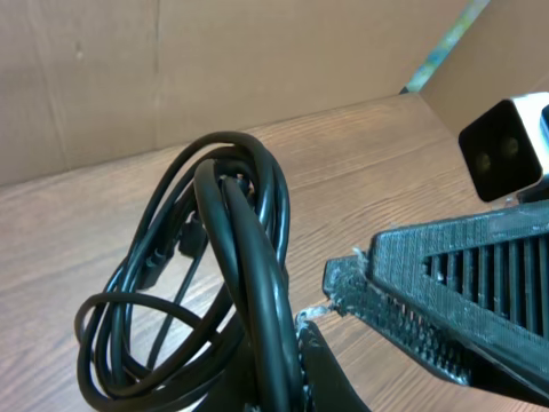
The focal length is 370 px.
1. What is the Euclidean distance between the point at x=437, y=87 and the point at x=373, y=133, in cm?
Estimated: 26.2 centimetres.
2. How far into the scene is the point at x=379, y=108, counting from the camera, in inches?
Around 37.3 inches.
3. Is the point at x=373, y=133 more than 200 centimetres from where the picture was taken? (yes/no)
No
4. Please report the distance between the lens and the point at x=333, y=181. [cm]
Approximately 77.6 centimetres.
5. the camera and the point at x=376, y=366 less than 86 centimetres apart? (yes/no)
Yes
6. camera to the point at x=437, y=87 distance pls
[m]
I'd estimate 0.981 metres.
